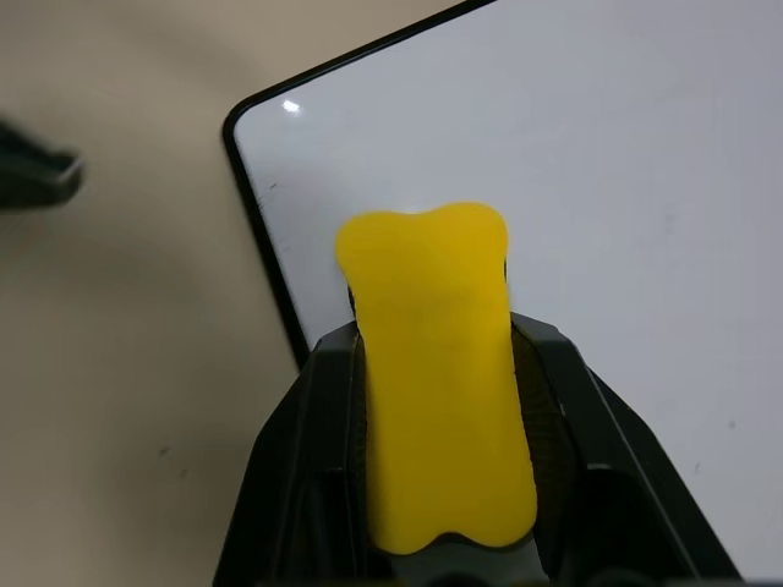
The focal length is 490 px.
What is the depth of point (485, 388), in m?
0.08
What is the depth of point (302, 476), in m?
0.06
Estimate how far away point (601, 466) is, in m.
0.06
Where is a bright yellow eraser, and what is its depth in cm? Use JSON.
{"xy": [449, 470], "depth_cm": 7.9}
